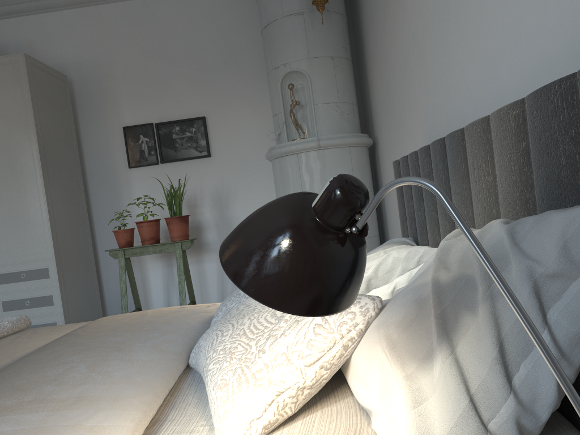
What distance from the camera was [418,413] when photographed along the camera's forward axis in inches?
26.2

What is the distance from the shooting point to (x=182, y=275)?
361 cm

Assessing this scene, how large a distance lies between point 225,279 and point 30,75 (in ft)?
6.75

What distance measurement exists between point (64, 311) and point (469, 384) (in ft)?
11.0

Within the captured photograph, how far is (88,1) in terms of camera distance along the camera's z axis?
4.05m

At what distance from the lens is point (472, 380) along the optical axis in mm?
667

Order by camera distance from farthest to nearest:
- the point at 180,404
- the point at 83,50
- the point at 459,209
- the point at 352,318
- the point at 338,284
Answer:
the point at 83,50
the point at 459,209
the point at 180,404
the point at 352,318
the point at 338,284

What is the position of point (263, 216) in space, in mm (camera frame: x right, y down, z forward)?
(-27, -10, 496)

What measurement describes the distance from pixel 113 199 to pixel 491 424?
12.9 ft

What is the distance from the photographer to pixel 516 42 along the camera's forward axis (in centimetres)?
123

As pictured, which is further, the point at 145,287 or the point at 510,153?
the point at 145,287

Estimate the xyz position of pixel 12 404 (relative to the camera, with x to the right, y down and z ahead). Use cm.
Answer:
(-55, 35, 99)

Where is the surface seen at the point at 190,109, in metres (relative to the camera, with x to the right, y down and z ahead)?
(-0.81, -0.96, 4.10)

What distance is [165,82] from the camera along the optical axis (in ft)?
13.5

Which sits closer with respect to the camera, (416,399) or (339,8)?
(416,399)

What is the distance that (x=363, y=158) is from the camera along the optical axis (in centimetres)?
345

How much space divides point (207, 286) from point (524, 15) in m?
3.39

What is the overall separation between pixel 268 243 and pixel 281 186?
3031 millimetres

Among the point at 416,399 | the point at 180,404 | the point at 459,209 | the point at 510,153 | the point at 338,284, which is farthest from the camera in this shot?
the point at 459,209

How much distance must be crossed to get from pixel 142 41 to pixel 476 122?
3624mm

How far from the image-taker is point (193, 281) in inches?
164

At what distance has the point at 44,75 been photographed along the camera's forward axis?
11.9 ft

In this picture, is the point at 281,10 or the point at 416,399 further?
the point at 281,10
